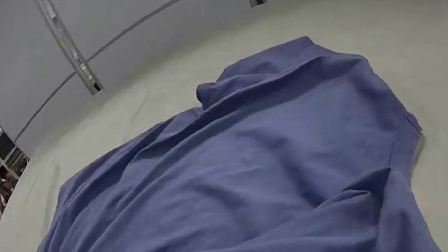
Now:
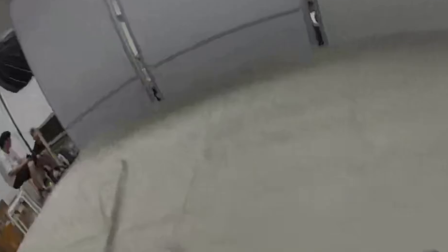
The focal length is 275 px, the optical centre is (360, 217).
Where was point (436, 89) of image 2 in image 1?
[376, 26]
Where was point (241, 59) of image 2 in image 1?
[178, 33]
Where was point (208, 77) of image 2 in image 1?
[147, 58]
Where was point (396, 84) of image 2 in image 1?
[331, 27]
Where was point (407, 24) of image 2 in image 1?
out of view
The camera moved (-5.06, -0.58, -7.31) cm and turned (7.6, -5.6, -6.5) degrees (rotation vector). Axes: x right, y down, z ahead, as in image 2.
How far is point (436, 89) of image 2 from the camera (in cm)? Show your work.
Same point in image 1: (376, 26)
Lens distortion: too large to triangulate
Depth by eye ≈ 50.4 cm
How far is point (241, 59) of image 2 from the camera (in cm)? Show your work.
Same point in image 1: (178, 33)
Lens distortion: too large to triangulate
Depth by eye ≈ 120.6 cm
